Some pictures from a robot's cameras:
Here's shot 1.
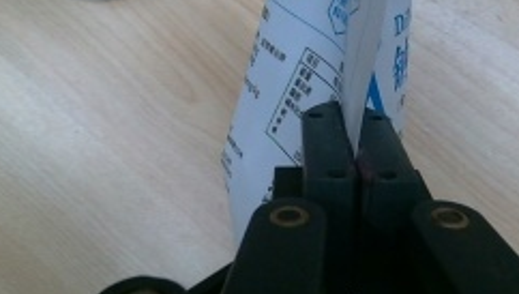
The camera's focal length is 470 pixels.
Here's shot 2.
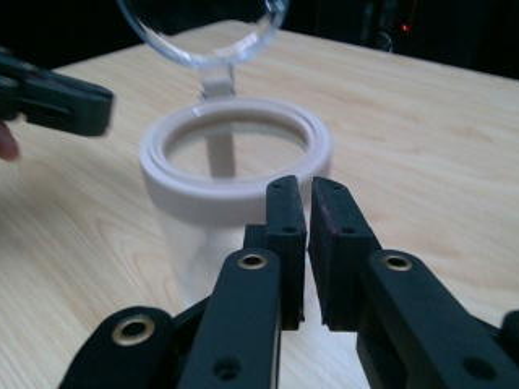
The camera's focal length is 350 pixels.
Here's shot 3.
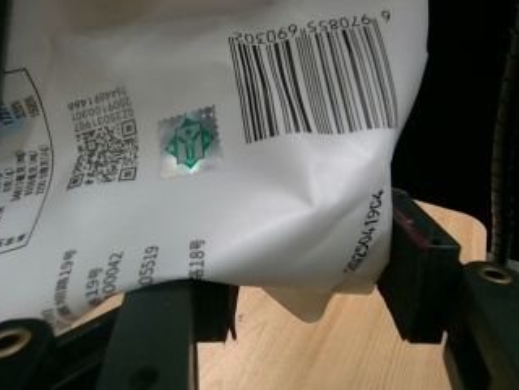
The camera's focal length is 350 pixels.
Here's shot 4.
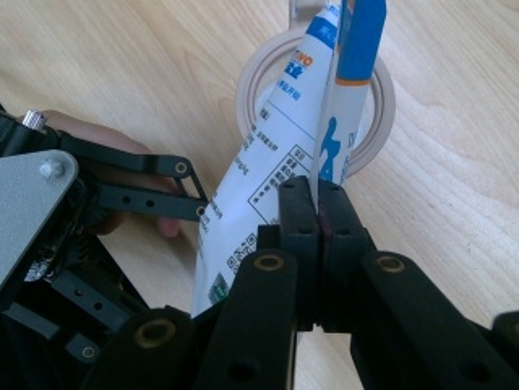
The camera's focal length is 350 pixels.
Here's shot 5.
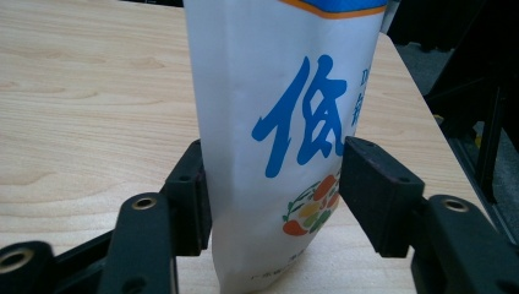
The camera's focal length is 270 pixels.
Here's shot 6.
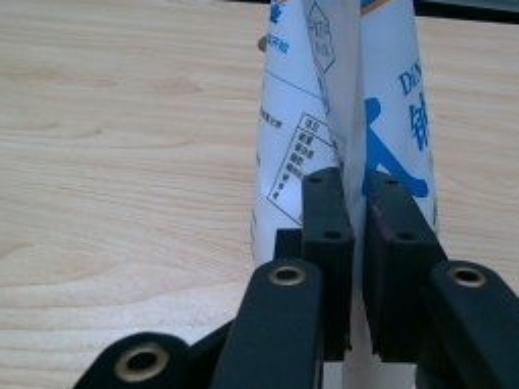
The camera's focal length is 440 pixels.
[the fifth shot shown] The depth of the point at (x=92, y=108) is 24.3 cm.
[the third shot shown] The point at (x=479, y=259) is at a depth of 29.8 cm.
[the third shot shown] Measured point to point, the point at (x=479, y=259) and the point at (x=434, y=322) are 27.5 cm apart.
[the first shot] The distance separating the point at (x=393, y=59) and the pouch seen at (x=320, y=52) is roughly 2.3 cm.
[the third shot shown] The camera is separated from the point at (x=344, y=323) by 23.8 cm.
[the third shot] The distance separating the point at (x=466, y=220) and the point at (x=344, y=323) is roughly 19.4 cm.
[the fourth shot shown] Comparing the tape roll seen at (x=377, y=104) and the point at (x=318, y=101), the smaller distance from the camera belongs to the point at (x=318, y=101).
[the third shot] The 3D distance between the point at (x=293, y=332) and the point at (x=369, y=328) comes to 5.2 cm.
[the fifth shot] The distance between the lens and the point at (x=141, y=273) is 4.8 cm.
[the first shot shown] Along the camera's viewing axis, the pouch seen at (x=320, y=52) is 13.0 cm out.
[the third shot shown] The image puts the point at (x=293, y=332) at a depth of 23.3 cm.
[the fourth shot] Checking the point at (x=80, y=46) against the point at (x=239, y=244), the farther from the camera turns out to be the point at (x=80, y=46).
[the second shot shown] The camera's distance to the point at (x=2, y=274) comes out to 21.4 cm.
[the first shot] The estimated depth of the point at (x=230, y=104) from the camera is 21.9 cm.
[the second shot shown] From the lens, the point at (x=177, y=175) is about 12.6 cm away.
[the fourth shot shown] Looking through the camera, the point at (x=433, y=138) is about 25.5 cm away.
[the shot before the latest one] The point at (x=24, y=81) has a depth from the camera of 26.2 cm.
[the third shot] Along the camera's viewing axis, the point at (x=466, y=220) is 34.5 cm out.
